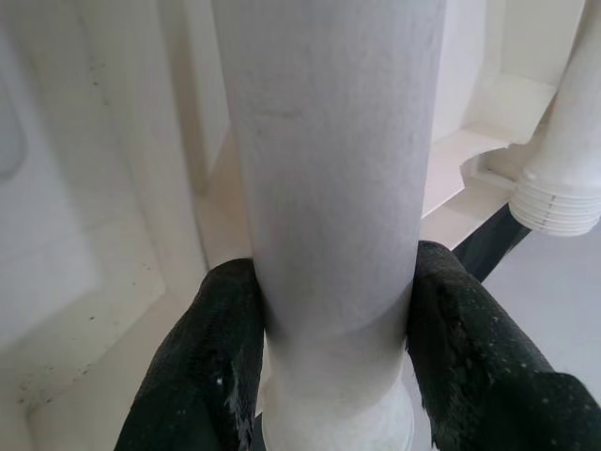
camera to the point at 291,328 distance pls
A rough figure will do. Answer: That's 0.08 meters.
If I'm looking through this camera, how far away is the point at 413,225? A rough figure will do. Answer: I'd estimate 0.07 meters.
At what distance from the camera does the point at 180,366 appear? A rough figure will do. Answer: Maybe 0.06 meters.
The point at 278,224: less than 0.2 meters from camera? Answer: yep
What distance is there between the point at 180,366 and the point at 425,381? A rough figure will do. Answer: Close to 0.05 meters.
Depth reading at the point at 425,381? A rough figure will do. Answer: I'd estimate 0.08 meters.
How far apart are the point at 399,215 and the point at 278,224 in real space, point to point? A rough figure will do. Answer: I'd say 0.02 meters.
